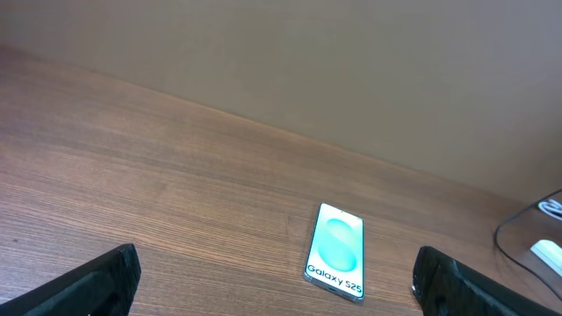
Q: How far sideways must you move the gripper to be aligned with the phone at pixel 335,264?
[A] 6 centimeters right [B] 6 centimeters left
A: [A]
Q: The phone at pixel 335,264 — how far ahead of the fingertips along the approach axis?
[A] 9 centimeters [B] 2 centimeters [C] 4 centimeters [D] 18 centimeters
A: [D]
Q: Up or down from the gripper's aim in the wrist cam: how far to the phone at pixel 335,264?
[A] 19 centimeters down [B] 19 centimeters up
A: [A]
